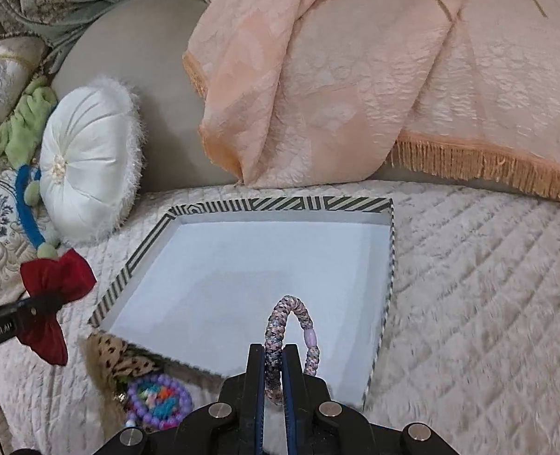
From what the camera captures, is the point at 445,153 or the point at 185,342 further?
the point at 445,153

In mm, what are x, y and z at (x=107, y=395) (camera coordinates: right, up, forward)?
(-164, -151, 199)

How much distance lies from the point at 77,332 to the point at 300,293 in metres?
0.337

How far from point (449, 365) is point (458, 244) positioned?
14.2 centimetres

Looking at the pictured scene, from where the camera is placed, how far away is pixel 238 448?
0.055 meters

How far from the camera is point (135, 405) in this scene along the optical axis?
19.9cm

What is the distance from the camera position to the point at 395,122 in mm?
320

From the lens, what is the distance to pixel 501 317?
0.195 meters

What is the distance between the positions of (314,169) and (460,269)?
247 mm

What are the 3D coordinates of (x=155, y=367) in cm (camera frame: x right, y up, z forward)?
(-12.2, -13.3, 23.6)

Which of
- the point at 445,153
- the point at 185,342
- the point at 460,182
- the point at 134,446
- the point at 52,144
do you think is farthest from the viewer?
the point at 52,144

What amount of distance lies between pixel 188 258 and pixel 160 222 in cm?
8.7

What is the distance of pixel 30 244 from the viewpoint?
21.11 inches

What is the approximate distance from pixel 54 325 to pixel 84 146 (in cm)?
41.0

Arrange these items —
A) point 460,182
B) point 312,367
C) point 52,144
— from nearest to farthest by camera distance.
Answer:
point 312,367
point 460,182
point 52,144

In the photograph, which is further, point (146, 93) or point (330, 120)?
point (146, 93)

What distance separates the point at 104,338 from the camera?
0.714 ft

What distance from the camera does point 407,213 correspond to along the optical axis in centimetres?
33.2

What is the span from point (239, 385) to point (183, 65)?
53.9 centimetres

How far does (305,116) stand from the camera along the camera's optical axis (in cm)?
39.3

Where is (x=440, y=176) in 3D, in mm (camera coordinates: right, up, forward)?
(213, 77, 337)

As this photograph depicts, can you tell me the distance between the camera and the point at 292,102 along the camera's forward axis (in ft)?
1.295

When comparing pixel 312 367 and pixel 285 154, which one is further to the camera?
pixel 285 154
